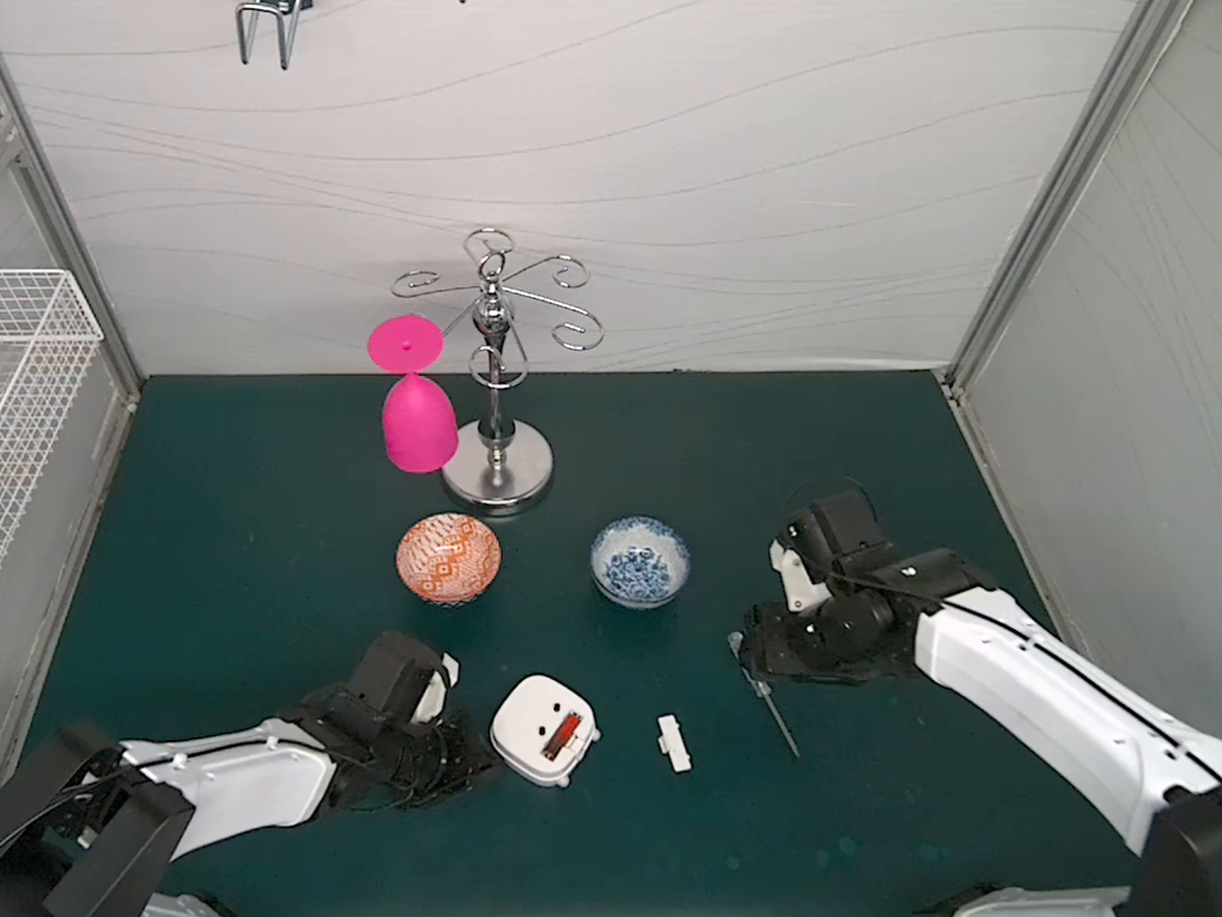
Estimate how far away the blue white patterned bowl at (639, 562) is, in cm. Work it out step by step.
Opposite edges: (639, 515), (639, 608)
True span ≈ 10.7 cm
Span in pixels = 608 - 515 = 93 px
Focal length ≈ 880 px
Depth = focal length × true span / span in pixels = 880 × 10.7 / 93 = 101.2 cm
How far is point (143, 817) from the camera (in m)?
0.453
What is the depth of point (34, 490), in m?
0.702
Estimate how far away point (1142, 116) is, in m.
0.933
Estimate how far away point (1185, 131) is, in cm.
86.9
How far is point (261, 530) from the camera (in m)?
1.067
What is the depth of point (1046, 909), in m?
0.574
